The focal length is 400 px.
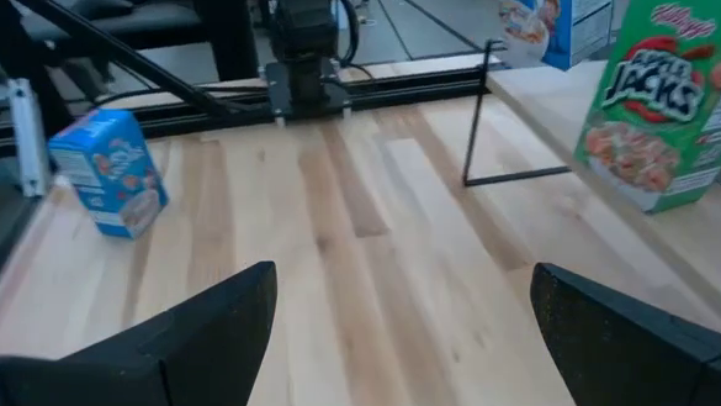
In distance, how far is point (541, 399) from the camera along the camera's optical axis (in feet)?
1.00

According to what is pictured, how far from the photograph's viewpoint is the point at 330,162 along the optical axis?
1.849 ft

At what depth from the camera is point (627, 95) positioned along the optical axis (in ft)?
0.79

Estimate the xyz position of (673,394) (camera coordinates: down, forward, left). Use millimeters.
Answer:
(30, 61, -50)

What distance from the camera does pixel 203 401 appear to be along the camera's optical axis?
6.9 cm

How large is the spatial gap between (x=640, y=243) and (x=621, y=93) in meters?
0.26

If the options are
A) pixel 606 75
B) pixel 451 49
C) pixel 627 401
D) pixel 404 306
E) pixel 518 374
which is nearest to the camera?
pixel 627 401

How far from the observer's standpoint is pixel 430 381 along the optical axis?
1.047 ft

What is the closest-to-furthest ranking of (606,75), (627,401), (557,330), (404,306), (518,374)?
(627,401) < (557,330) < (606,75) < (518,374) < (404,306)

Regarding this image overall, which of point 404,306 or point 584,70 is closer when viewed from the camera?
point 404,306

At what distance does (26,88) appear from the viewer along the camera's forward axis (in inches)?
20.96

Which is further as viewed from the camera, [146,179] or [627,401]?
[146,179]

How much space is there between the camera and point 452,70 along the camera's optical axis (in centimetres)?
75.3

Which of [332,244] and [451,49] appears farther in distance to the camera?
[451,49]

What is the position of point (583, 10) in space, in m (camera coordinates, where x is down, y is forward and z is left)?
(-0.134, 0.276, -0.156)

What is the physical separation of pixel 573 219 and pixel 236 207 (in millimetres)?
405

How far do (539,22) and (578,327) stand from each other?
0.29 metres

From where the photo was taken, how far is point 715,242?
22.6 cm

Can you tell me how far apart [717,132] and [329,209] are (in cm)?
36.4

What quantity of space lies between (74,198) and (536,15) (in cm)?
56.0

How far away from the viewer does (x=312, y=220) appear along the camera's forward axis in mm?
472

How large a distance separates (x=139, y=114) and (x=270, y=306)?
2.167ft

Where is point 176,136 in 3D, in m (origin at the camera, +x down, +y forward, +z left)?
(-0.103, 0.627, 0.285)
